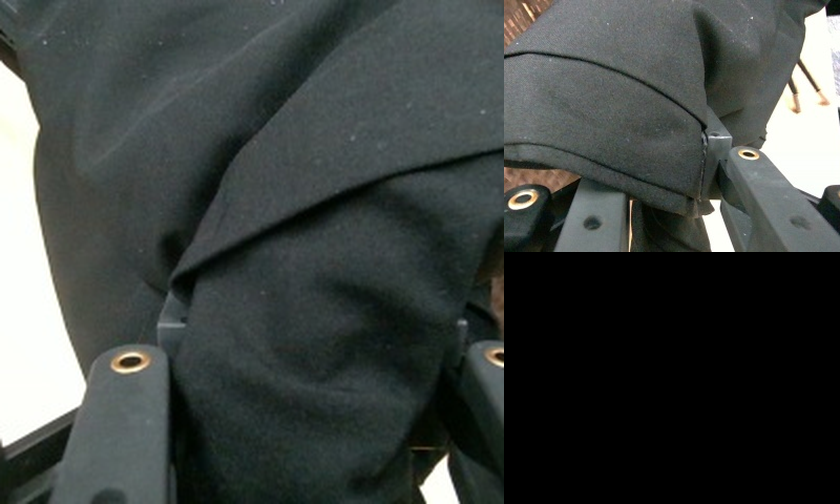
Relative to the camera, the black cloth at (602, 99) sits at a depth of 71 mm.
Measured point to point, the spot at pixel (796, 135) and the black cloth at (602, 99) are 202 mm apart.
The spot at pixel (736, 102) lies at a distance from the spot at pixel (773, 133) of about 109 mm.
